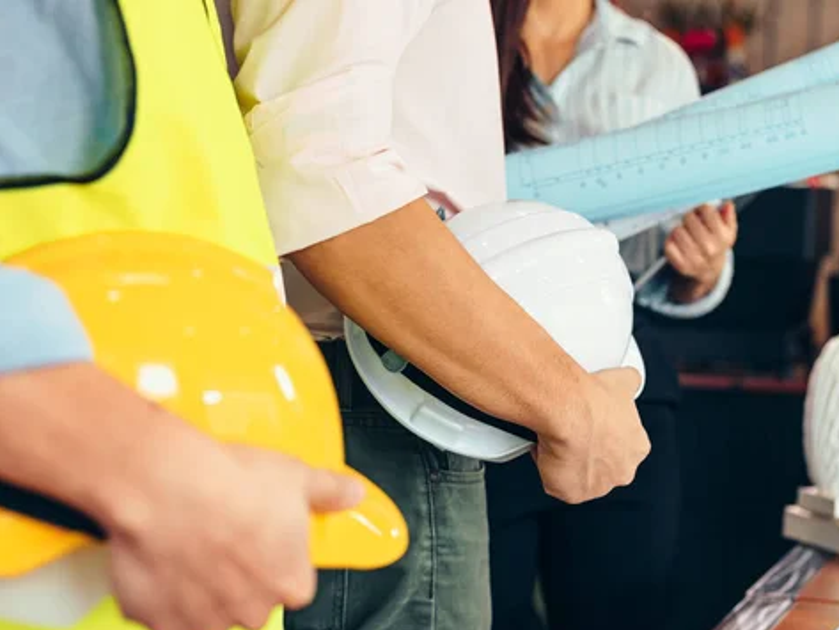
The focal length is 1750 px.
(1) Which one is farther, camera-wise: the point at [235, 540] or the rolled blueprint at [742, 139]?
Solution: the rolled blueprint at [742, 139]
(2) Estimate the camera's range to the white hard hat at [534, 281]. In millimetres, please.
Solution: 1390 mm
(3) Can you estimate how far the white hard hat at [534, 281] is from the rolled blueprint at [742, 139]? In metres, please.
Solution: 0.302 m
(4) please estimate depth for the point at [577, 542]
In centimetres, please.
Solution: 201.2 cm
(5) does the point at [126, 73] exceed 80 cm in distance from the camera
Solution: yes
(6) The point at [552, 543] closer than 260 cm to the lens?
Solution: yes
